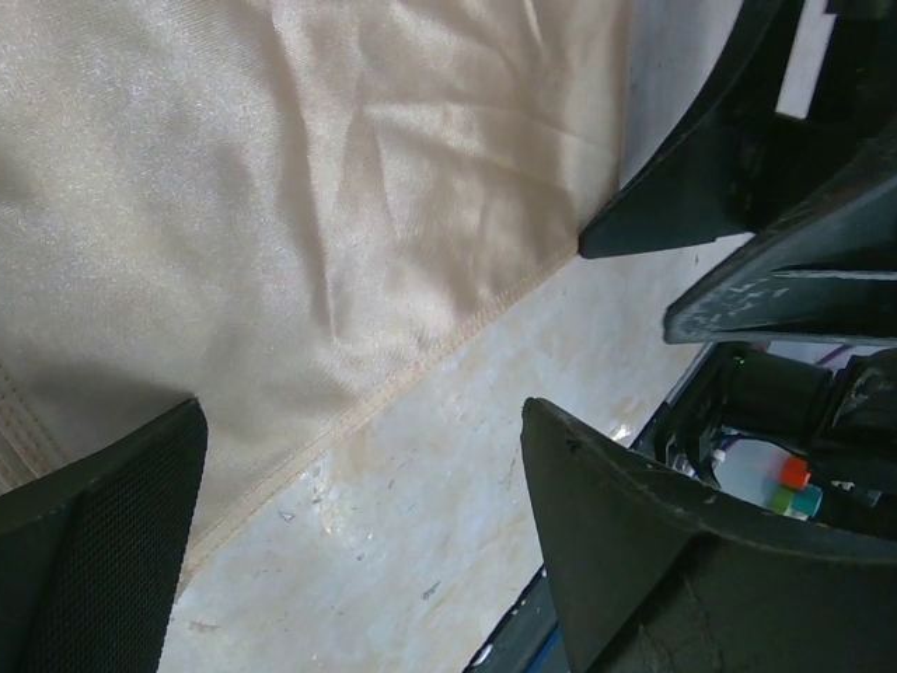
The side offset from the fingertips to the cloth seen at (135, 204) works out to 0.048m left.
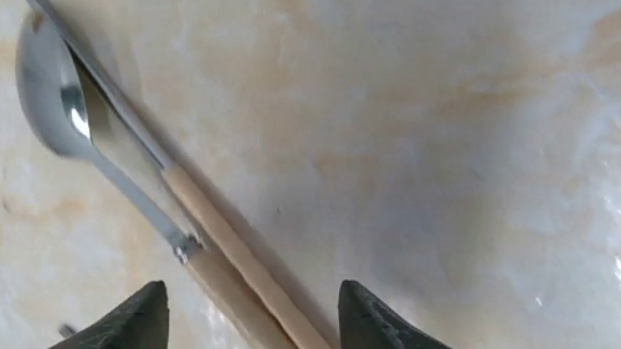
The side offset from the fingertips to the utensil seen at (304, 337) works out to 0.016m right.
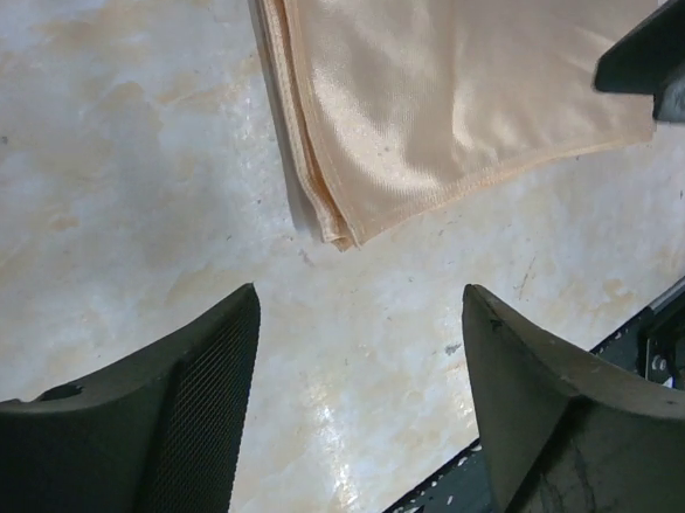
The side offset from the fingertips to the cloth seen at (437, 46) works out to 0.035m right.
